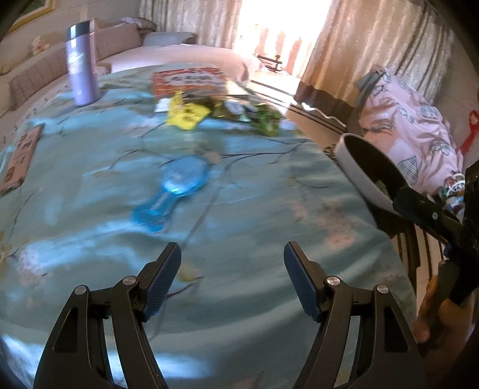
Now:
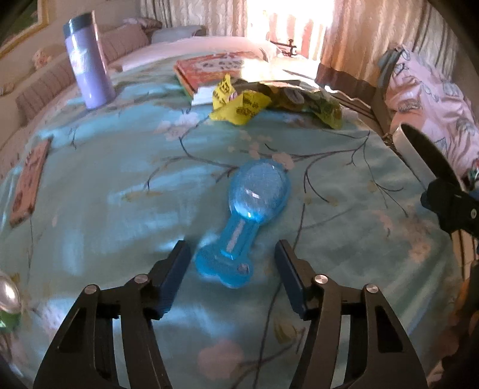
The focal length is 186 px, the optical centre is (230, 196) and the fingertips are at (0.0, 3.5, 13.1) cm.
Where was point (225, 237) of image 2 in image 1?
[153, 202]
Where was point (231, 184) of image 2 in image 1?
[166, 169]
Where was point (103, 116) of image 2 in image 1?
[88, 113]
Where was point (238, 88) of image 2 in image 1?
[187, 101]
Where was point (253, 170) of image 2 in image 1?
[182, 161]
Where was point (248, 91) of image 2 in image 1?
[190, 104]
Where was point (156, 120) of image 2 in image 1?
[126, 122]
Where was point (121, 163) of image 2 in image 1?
[96, 151]
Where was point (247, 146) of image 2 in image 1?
[187, 146]
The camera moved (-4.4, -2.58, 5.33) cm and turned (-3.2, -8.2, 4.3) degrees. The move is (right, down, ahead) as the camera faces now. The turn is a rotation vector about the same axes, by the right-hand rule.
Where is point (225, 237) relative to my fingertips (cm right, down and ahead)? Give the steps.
In image 1: (153, 202)
Lens distortion: too large to triangulate
Depth ≈ 11.8 cm
Right of the camera = (x - centre x) * depth / focal length = (225 - 230) * 11.8 / 186 = -0.3 cm
Down from the camera = (y - centre y) * depth / focal length = (237 - 196) * 11.8 / 186 = 2.6 cm
From the fingertips = (right, down, depth) - fingertips = (-0.3, 2.6, 11.8) - (0.0, 3.5, 13.1) = (-0.3, -0.9, -1.3) cm
Between the fingers? maybe
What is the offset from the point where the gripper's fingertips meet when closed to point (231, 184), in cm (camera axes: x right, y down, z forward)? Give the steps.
In image 1: (166, 169)
Lens distortion: too large to triangulate
Depth ≈ 14.0 cm
Right of the camera = (x - centre x) * depth / focal length = (231 - 230) * 14.0 / 186 = 0.1 cm
Down from the camera = (y - centre y) * depth / focal length = (184 - 196) * 14.0 / 186 = -0.9 cm
From the fingertips = (right, down, depth) - fingertips = (0.1, -0.9, 14.0) - (0.0, 3.5, 13.1) = (0.1, -4.4, 0.9) cm
Between the fingers? no
